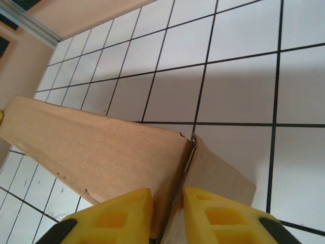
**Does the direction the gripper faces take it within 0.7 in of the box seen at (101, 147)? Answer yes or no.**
No.

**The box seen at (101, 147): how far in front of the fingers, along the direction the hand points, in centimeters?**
Approximately 3.9 cm.

